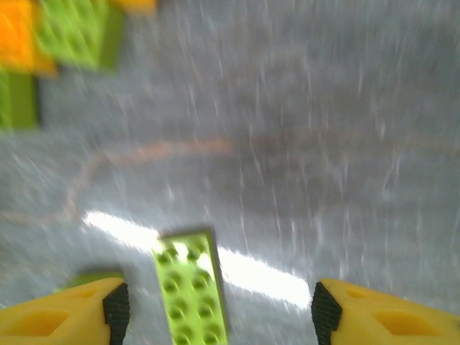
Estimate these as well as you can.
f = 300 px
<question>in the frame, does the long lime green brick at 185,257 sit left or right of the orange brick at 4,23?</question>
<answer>right</answer>
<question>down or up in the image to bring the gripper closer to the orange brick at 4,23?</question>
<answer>up</answer>
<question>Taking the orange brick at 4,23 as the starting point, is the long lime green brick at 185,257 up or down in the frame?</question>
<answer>down</answer>
